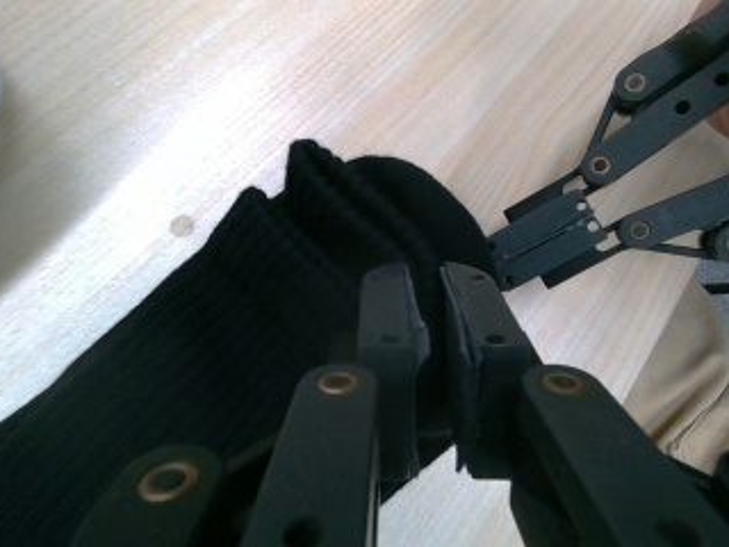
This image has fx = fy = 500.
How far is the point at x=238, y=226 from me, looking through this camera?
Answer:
12.2 centimetres
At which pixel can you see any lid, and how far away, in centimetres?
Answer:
can't see any lid
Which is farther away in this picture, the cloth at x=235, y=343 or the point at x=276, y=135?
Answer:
the point at x=276, y=135
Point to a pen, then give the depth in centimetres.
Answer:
not in this picture
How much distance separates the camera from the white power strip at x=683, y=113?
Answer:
not in this picture
